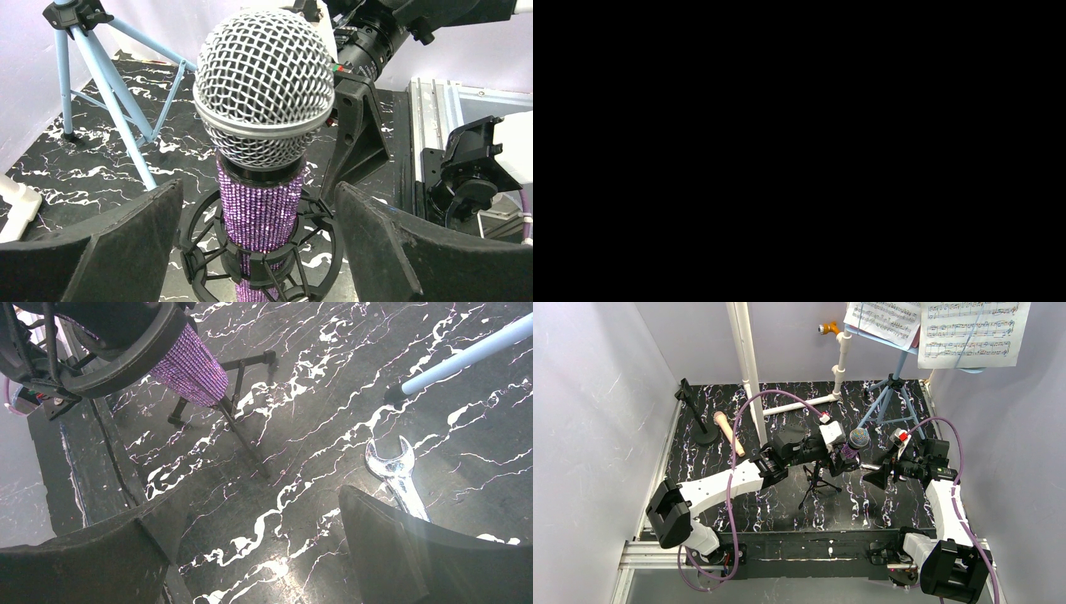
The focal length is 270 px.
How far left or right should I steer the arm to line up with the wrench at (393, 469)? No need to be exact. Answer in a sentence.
The side-to-side move that centers the gripper on the wrench at (393, 469) is 13 cm right.

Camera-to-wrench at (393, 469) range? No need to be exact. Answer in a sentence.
The distance between the lens and the wrench at (393, 469) is 27 cm.

